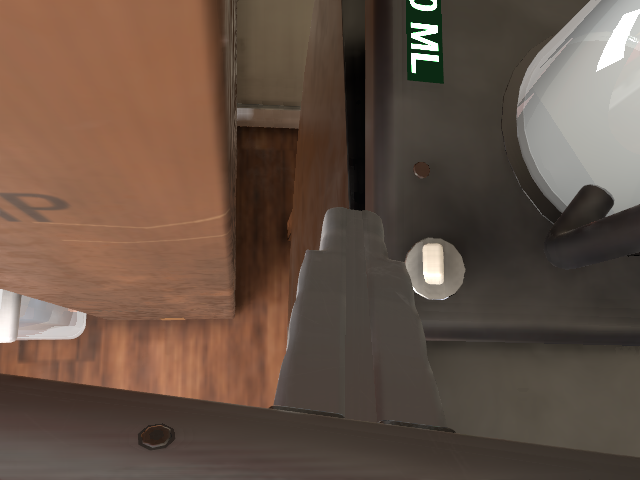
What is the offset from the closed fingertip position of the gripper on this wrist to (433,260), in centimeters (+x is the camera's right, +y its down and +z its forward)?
(3.4, 0.9, 0.4)

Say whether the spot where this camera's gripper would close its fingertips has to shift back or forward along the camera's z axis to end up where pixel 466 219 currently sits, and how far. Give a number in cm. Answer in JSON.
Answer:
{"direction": "forward", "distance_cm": 3.2}

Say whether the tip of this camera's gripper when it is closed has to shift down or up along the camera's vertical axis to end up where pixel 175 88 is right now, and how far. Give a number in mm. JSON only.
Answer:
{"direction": "up", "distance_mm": 47}

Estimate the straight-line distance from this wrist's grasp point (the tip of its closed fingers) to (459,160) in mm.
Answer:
74

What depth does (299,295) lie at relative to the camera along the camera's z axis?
0.134m

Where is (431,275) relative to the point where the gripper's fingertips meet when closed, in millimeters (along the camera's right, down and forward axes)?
(33, 15, 3)

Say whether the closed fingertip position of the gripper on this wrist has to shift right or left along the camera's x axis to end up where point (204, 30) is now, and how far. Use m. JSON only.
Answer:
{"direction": "left", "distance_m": 0.042}

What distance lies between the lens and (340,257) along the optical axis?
157 mm

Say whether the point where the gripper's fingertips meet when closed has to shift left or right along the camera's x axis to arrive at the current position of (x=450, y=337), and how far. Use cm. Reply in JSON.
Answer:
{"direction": "right", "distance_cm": 4.6}

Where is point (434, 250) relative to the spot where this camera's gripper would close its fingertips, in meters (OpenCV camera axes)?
(0.034, 0.005, 0.005)

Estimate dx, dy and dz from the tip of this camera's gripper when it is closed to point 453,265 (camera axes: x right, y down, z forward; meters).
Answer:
(0.047, 0.012, 0.025)

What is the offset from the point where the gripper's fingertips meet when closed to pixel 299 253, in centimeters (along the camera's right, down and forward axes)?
(-3.0, 1.3, 26.7)

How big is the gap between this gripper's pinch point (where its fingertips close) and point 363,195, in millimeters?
95

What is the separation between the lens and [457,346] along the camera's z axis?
0.863ft

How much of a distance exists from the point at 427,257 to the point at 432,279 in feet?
0.034

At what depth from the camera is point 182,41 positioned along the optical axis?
142 mm

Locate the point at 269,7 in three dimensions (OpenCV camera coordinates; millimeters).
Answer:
(-82, -377, 863)

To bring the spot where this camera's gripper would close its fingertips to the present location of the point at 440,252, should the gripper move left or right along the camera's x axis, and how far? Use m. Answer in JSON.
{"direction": "right", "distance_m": 0.036}
